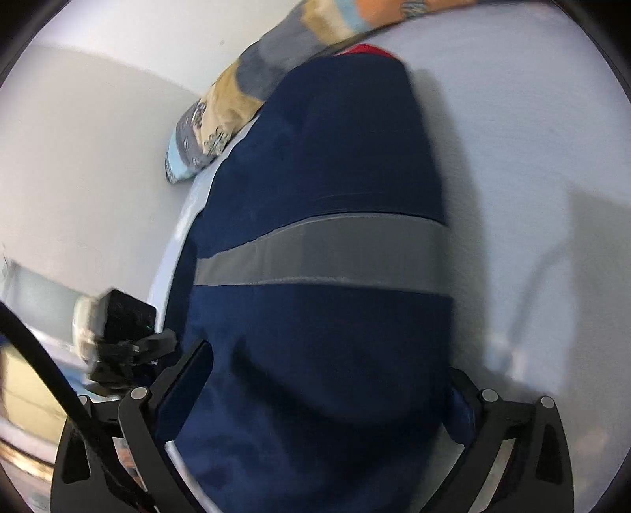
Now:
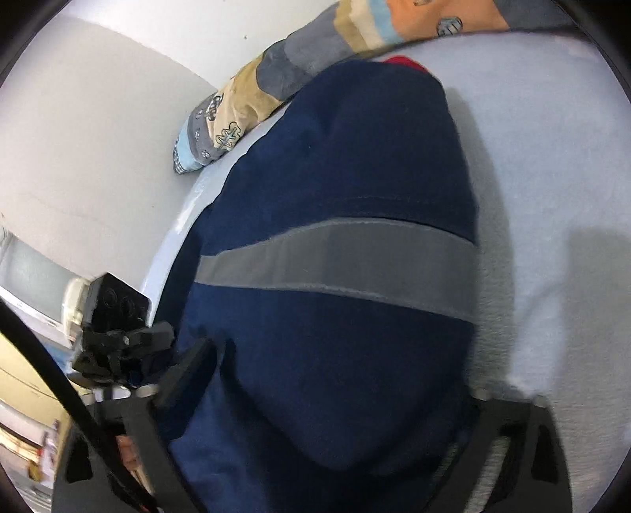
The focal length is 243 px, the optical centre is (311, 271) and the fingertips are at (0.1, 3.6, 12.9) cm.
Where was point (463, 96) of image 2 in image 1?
[432, 76]
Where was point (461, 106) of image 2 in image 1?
[430, 85]
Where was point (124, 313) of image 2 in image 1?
[133, 323]
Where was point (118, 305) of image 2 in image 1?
[127, 317]
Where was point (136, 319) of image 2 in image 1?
[145, 328]
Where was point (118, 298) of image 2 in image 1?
[126, 311]
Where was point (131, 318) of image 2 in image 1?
[140, 327]
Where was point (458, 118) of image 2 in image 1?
[428, 98]
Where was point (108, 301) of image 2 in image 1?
[117, 314]
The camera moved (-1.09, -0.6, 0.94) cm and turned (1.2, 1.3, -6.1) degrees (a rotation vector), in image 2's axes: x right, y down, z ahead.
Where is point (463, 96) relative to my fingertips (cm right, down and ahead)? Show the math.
Same point in image 1: (432, 76)
Lens distortion: too large to triangulate
Estimated depth ~ 13.9 cm
Right of the camera ~ 13.4 cm
Down from the camera ~ -15.4 cm
Offset = (right, down, depth) - fingertips = (13.4, -15.4, 13.9) - (0.1, 3.6, 12.9) = (13.3, -19.0, 1.0) cm
Would the fingertips close on that exact spot? no
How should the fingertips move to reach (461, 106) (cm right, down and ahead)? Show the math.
Same point in image 1: (430, 85)
Lens distortion: too large to triangulate
Estimated depth ~ 13.7 cm
Right of the camera ~ 12.5 cm
Down from the camera ~ -13.8 cm
Offset = (right, down, depth) - fingertips = (12.5, -13.8, 13.7) - (0.1, 3.6, 12.9) = (12.4, -17.4, 0.8) cm
Would the fingertips close on that exact spot? no
